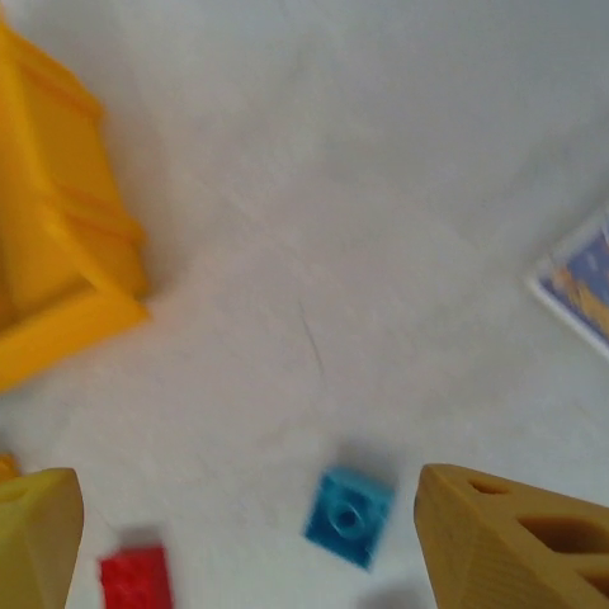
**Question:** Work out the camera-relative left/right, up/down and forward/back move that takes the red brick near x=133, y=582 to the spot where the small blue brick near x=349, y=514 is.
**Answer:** Right by 10.2 cm; up by 5.3 cm; back by 4.1 cm

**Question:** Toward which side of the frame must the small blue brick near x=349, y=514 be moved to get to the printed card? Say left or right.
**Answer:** Right

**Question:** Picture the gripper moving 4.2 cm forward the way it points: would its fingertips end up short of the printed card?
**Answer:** Yes

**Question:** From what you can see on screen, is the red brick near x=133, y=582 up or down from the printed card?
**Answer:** Down

